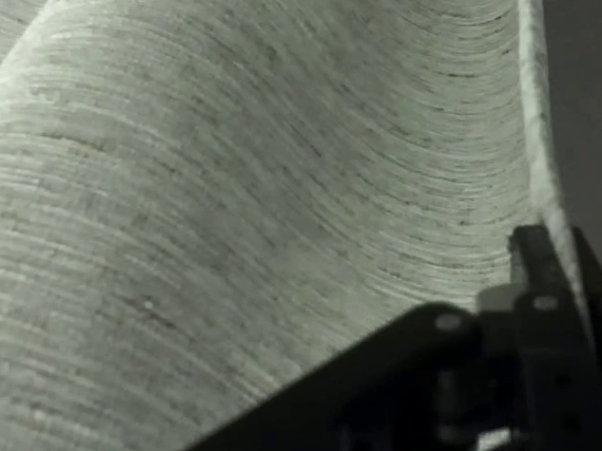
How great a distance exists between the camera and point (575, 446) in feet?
0.27

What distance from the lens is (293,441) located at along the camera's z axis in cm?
9.5

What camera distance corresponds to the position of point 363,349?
114 millimetres

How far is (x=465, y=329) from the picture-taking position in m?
0.12

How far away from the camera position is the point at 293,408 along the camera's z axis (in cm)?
10.2

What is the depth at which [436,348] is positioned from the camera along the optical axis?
0.368 ft

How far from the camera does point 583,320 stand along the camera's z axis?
0.391 feet

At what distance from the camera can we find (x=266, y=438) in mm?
97

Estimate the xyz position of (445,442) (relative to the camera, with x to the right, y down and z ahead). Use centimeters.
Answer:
(2.6, 3.8, 12.3)

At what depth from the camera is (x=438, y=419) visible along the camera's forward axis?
12.3cm
